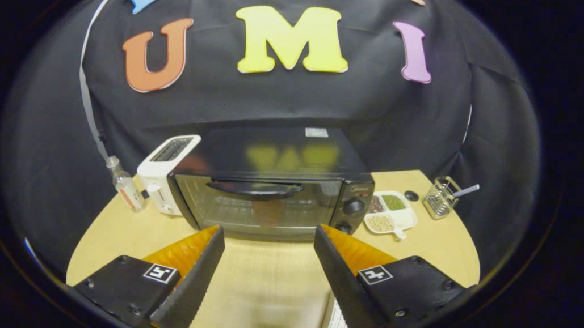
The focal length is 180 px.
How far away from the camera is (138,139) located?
0.52m

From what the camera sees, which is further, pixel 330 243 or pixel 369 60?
pixel 369 60

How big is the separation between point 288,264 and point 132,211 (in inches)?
18.39

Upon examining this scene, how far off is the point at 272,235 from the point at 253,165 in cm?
17.6

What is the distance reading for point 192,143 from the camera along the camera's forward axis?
446 mm

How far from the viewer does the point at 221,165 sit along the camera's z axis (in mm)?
286

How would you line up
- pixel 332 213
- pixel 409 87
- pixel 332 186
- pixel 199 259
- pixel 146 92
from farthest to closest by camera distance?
1. pixel 409 87
2. pixel 146 92
3. pixel 332 213
4. pixel 332 186
5. pixel 199 259

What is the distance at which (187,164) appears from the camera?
284 millimetres

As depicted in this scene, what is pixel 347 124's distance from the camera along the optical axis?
593mm

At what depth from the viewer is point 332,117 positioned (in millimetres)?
577

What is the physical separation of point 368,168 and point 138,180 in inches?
35.64

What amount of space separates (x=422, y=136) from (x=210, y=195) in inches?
32.42

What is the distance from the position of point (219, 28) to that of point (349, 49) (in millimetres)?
430

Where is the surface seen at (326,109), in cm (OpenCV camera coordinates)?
(11.6, -20.3, 56.2)

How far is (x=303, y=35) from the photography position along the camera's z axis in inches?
17.11

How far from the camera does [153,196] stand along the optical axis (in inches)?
13.47

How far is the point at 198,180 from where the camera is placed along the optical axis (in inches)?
10.28

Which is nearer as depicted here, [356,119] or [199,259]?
[199,259]

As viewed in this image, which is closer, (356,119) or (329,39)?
(329,39)

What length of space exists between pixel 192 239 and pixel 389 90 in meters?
0.70

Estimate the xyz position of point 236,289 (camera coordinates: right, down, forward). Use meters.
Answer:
(-0.090, 0.264, 0.240)

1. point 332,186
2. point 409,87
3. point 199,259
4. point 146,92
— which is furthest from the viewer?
point 409,87

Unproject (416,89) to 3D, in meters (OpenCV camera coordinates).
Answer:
(0.505, -0.324, 0.529)
